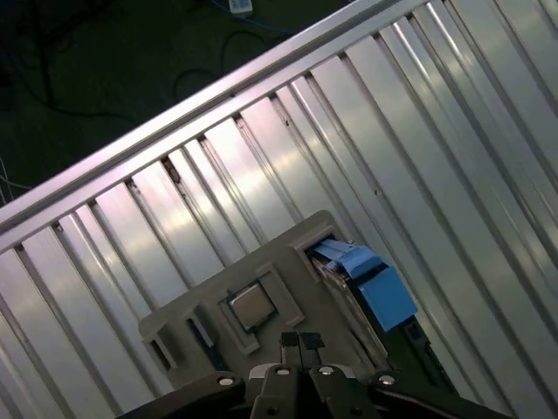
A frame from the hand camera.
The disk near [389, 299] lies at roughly 17.2 cm from the camera.
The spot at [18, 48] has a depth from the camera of 116.4 cm.
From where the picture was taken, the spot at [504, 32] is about 34.8 cm away.
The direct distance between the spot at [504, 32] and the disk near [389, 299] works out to 33.2 cm.
